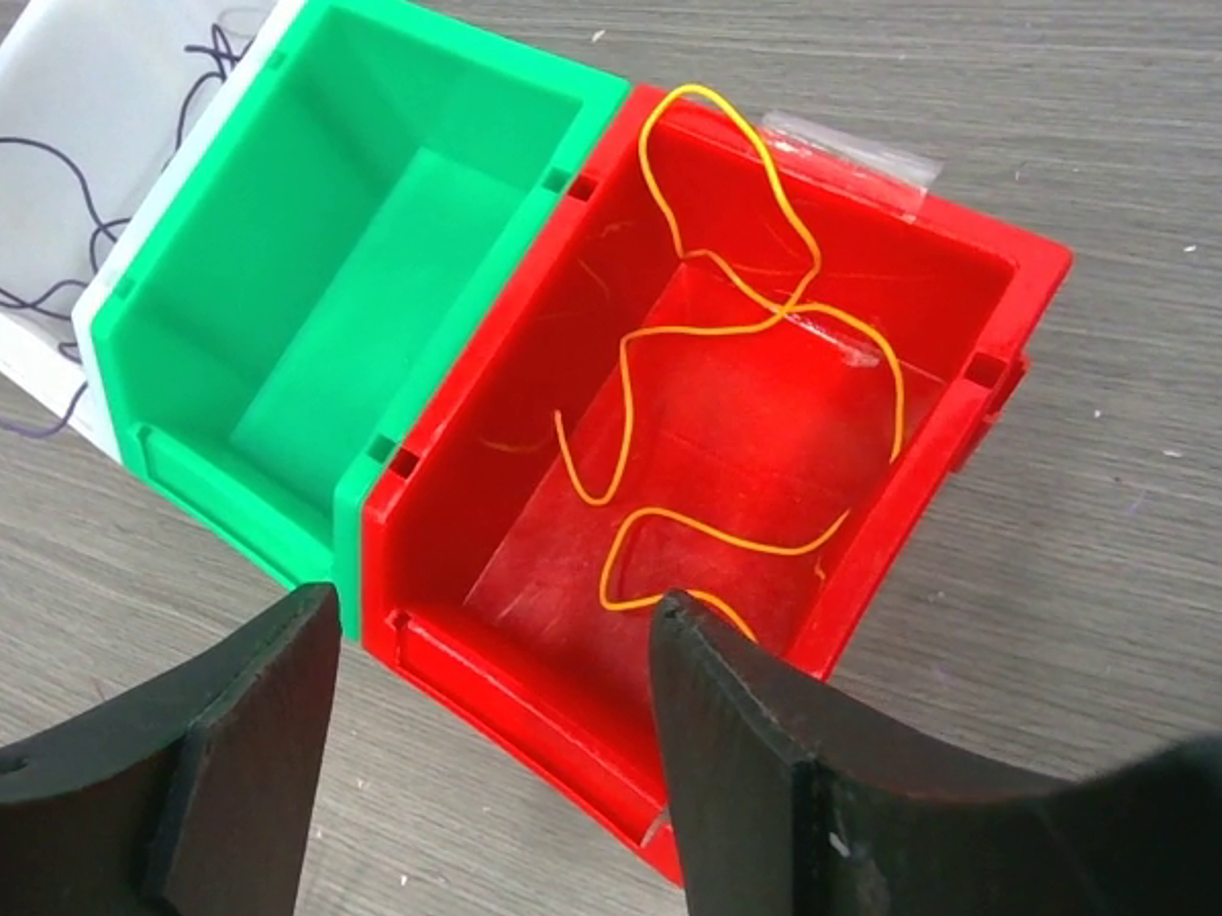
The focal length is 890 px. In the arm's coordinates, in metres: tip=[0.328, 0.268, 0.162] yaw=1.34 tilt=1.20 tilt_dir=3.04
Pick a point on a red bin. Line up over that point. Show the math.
Red bin: at (874, 180)
Going straight down, the gripper lands at: (638, 688)
Offset right in the picture ≈ 0.079 m
Offset up in the picture ≈ 0.111 m
Picture right, in the arm's axes = (cos(yaw), sin(yaw)) = (cos(1.34), sin(1.34)) = (0.229, 0.973)
Picture up, in the arm's axes = (-sin(yaw), cos(yaw)) = (-0.973, 0.229)
Move = offset right * picture right + offset up * picture up = 0.079 * (0.229, 0.973) + 0.111 * (-0.973, 0.229) = (-0.090, 0.102) m
New position = tip + move = (0.328, 0.268) + (-0.090, 0.102) = (0.238, 0.370) m
Length of the move = sqrt((-0.090)^2 + 0.102^2) = 0.136 m
Already lined up (within 0.02 m)? 0.136 >= 0.02, so no
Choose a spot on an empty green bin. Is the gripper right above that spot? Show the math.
Empty green bin: at (325, 268)
Going straight down, the gripper lands at: (638, 688)
Offset right in the picture ≈ -0.110 m
Offset up in the picture ≈ 0.163 m
Picture right, in the arm's axes = (cos(yaw), sin(yaw)) = (cos(1.34), sin(1.34)) = (0.229, 0.973)
Picture up, in the arm's axes = (-sin(yaw), cos(yaw)) = (-0.973, 0.229)
Move = offset right * picture right + offset up * picture up = -0.110 * (0.229, 0.973) + 0.163 * (-0.973, 0.229) = (-0.184, -0.070) m
New position = tip + move = (0.328, 0.268) + (-0.184, -0.070) = (0.144, 0.198) m
Length of the move = sqrt((-0.184)^2 + (-0.070)^2) = 0.197 m
Lined up (within 0.02 m)? 0.197 >= 0.02, so no
